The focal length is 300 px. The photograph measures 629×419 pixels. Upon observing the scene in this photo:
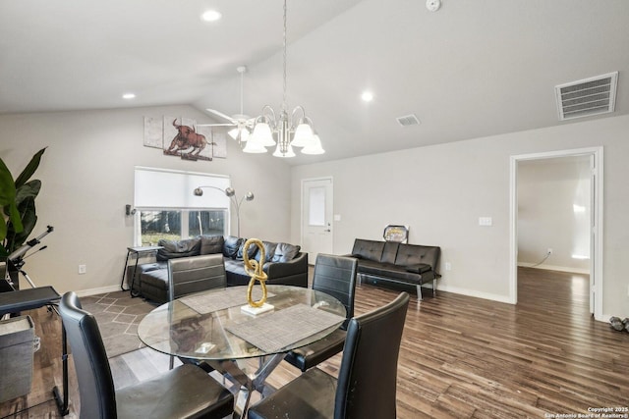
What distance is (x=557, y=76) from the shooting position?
3.15 metres

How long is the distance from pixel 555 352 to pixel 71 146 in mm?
6548

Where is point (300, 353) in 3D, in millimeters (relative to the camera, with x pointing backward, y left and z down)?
(-1754, 84, 848)

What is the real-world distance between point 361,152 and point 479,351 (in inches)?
162

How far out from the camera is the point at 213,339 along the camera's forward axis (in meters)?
1.45

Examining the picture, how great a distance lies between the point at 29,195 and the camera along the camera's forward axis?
11.6 ft

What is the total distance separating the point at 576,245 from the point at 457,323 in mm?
5242

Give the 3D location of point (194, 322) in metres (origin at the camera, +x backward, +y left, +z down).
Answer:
(-1.65, 0.67, 0.63)

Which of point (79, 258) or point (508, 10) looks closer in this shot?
point (508, 10)

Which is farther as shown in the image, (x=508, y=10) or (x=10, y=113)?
(x=10, y=113)

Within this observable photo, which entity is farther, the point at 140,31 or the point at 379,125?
the point at 379,125

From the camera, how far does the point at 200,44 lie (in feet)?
10.3

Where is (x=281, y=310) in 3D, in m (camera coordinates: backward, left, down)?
(-1.83, 0.20, 0.62)

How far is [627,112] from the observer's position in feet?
11.4

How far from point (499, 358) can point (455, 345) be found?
14.8 inches

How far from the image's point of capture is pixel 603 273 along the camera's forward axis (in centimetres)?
362

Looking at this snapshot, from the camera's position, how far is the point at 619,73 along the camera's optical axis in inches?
116

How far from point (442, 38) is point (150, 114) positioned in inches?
187

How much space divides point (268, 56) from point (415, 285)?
12.9 ft

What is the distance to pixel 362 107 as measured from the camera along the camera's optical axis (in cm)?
454

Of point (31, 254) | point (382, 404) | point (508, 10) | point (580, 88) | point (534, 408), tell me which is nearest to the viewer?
point (382, 404)

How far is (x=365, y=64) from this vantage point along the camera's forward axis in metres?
3.64

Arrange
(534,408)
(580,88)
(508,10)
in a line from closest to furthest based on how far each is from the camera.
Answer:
1. (534,408)
2. (508,10)
3. (580,88)
